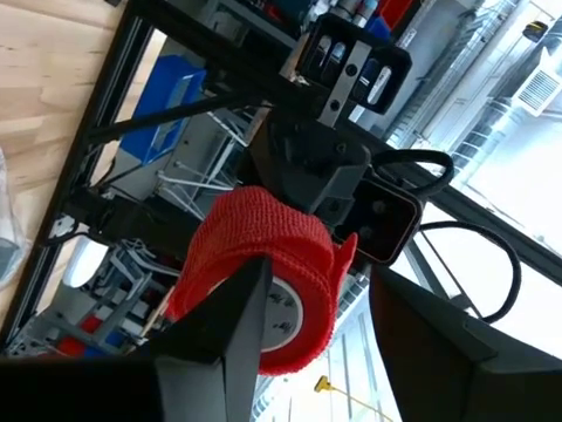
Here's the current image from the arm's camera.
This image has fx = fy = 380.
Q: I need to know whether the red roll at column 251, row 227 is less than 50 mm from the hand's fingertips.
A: Yes.
